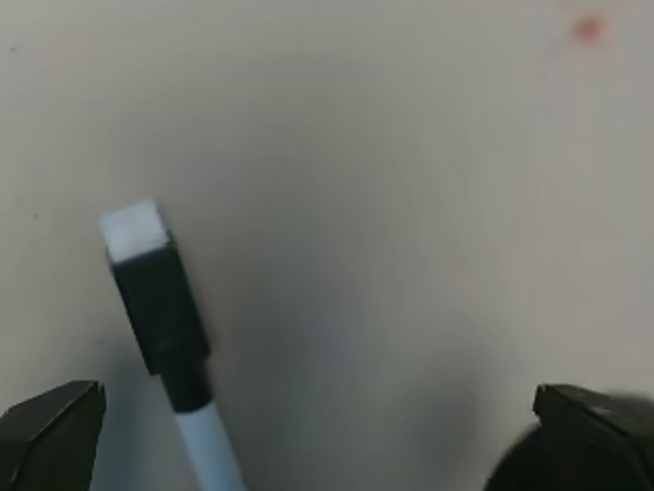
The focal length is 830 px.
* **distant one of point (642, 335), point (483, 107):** point (642, 335)
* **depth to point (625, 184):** 18.4 centimetres
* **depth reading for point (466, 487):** 19.3 centimetres
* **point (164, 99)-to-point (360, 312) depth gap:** 2.4 centimetres
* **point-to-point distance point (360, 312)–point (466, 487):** 5.5 centimetres
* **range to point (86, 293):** 15.2 centimetres
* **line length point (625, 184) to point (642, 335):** 3.7 centimetres
